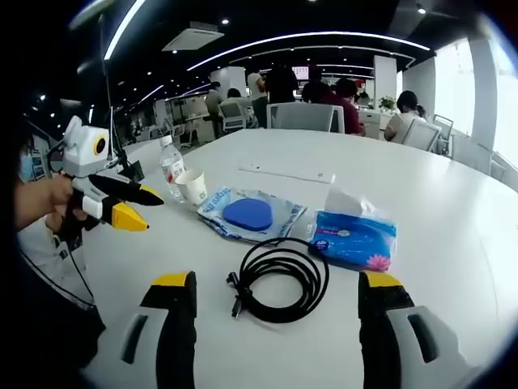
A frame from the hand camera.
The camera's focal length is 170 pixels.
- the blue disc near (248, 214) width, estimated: 10.1 cm
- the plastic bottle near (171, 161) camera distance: 36.1 cm
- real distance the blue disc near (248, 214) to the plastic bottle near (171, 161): 23.4 cm
